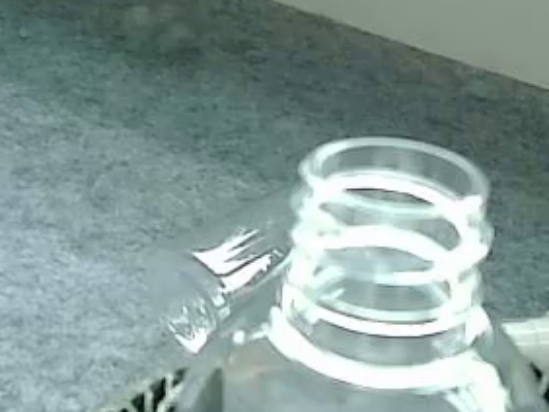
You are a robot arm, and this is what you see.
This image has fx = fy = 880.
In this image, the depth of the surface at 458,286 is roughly 100 mm.
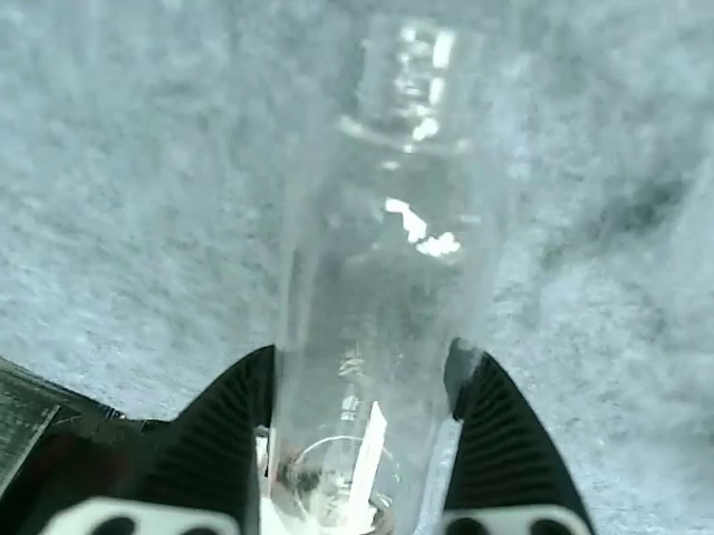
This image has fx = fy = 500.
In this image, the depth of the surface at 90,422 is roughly 224 mm.
